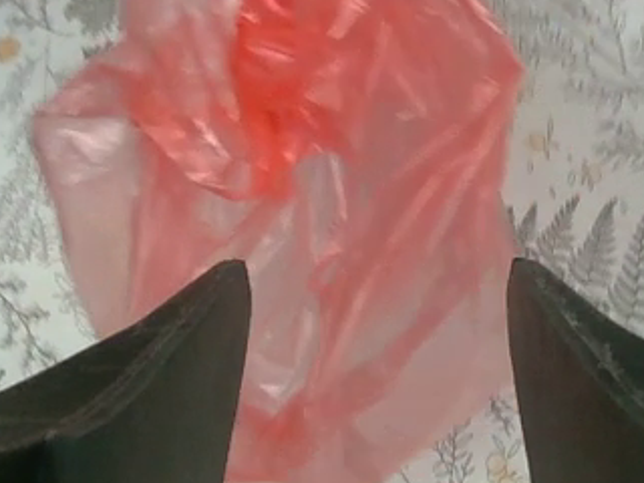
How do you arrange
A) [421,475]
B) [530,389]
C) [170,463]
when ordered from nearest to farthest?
[170,463] < [530,389] < [421,475]

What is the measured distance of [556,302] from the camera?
0.391 ft

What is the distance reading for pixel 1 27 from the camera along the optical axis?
554 mm

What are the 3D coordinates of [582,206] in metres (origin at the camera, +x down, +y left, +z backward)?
(-0.017, -0.127, -0.377)

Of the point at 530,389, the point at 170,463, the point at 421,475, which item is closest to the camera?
the point at 170,463

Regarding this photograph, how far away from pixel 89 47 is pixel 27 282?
0.16 metres

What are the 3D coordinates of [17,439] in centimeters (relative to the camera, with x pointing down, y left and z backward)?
(1.7, 2.5, -7.0)

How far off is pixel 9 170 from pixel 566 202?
345mm

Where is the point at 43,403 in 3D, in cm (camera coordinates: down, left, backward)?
(1.6, 2.8, -8.5)

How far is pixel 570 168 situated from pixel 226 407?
294 mm

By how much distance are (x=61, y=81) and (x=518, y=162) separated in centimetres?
30.2

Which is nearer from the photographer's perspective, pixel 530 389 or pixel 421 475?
pixel 530 389

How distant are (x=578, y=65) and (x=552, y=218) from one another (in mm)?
84

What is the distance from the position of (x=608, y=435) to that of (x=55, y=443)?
56 mm

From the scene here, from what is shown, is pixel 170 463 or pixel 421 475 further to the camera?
pixel 421 475

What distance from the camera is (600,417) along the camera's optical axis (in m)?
0.09

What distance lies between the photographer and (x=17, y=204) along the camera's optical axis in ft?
1.65

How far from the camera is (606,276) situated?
364 mm

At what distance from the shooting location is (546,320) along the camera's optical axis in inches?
4.62

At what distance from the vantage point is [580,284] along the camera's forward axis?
368mm

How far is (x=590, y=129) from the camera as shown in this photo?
38.5 centimetres

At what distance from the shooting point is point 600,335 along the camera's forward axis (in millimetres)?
105
